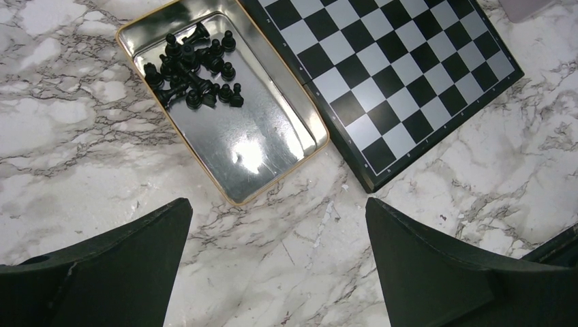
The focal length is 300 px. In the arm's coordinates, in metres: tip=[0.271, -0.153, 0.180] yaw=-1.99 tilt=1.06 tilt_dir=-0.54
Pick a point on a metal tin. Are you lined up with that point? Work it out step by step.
Metal tin: at (249, 142)
Going straight down, the gripper lands at: (250, 212)
Error right in the picture ≈ -0.002 m
Error up in the picture ≈ 0.074 m
Picture right, in the arm's axes = (cos(yaw), sin(yaw)) = (cos(-1.99), sin(-1.99)) = (-0.407, -0.913)
Picture up, in the arm's axes = (-sin(yaw), cos(yaw)) = (0.913, -0.407)
Move = error right × picture right + error up × picture up = -0.002 × (-0.407, -0.913) + 0.074 × (0.913, -0.407) = (0.068, -0.028) m
Target = tip + move = (0.271, -0.153) + (0.068, -0.028) = (0.339, -0.181) m
Length of the move = √(0.068² + (-0.028)²) = 0.074 m
Lined up (within 0.02 m)? 0.074 ≥ 0.02, so no
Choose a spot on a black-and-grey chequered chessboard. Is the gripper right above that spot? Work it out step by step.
Black-and-grey chequered chessboard: at (402, 64)
Going straight down, the gripper lands at: (250, 212)
Error right in the picture ≈ 0.176 m
Error up in the picture ≈ 0.175 m
Picture right, in the arm's axes = (cos(yaw), sin(yaw)) = (cos(-1.99), sin(-1.99)) = (-0.407, -0.913)
Picture up, in the arm's axes = (-sin(yaw), cos(yaw)) = (0.913, -0.407)
Move = error right × picture right + error up × picture up = 0.176 × (-0.407, -0.913) + 0.175 × (0.913, -0.407) = (0.088, -0.232) m
Target = tip + move = (0.271, -0.153) + (0.088, -0.232) = (0.359, -0.385) m
Length of the move = √(0.088² + (-0.232)²) = 0.248 m
Lined up (within 0.02 m)? 0.248 ≥ 0.02, so no
